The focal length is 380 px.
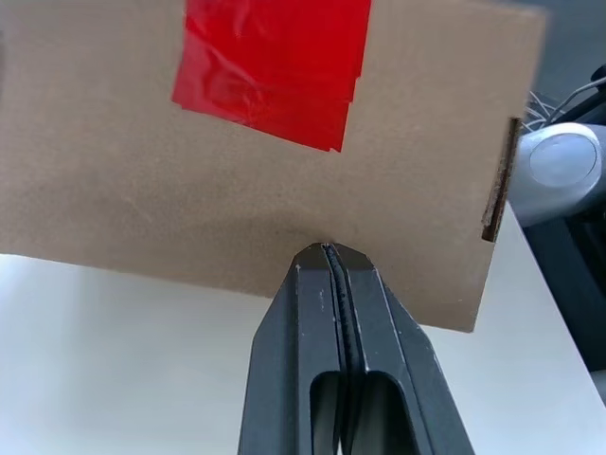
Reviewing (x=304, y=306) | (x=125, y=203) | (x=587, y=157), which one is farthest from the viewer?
(x=587, y=157)

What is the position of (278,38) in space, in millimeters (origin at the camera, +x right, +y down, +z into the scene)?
(-6, -51, 100)

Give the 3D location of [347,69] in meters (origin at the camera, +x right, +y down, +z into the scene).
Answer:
(0.012, -0.043, 0.101)

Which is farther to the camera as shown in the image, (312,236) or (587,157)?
(587,157)

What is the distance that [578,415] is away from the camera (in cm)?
15.7

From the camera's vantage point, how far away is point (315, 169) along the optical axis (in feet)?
0.34

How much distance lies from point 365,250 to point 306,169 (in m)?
0.03

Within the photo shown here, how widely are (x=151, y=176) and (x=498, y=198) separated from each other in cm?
9.7

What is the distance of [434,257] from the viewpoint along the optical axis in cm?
10.6

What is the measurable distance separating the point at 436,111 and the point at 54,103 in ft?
0.34

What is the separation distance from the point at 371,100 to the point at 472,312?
0.07m

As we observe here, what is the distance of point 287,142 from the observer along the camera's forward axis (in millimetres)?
102

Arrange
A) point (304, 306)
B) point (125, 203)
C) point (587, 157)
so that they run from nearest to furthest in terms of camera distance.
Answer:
1. point (304, 306)
2. point (125, 203)
3. point (587, 157)

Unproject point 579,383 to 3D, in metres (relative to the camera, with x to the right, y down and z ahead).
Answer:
(0.120, 0.067, 0.160)

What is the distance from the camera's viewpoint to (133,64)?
3.88 inches

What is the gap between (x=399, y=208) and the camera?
104mm

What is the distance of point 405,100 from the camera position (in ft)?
0.33

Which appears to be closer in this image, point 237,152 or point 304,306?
point 304,306

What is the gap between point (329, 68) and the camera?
0.331ft

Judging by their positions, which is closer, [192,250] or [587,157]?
[192,250]

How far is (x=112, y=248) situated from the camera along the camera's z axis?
102 millimetres

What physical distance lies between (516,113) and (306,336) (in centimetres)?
9.0

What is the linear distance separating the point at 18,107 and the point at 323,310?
9.8cm
